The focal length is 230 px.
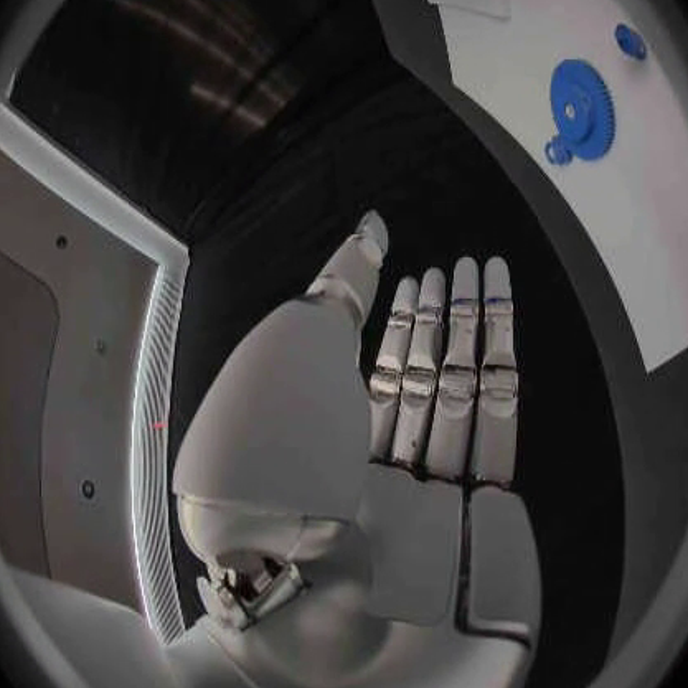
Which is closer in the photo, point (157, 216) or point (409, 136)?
point (409, 136)

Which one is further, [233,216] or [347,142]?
[233,216]

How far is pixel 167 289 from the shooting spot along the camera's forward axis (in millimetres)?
1427

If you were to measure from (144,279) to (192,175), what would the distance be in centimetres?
71.1

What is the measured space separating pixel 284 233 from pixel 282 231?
0.059 ft

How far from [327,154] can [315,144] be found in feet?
0.493

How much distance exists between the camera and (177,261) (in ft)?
4.932

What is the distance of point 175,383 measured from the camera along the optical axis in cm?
138.3

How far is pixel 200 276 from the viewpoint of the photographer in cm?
145.1

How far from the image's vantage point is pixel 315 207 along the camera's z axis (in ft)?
3.267

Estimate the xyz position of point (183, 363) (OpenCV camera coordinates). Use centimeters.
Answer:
(-113.6, 12.2, 135.8)

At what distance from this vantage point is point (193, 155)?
1077 millimetres

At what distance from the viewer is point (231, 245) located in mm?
1304

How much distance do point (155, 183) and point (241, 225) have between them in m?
0.731

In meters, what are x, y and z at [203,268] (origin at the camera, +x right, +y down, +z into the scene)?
(-1.052, -0.448, 1.450)

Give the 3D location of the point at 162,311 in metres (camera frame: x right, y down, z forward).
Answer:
(-1.398, -0.190, 1.387)

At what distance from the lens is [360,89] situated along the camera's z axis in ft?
3.182

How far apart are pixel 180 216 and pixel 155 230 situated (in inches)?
8.81

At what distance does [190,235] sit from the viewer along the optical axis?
1.629 meters

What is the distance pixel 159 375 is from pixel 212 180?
121.8 centimetres
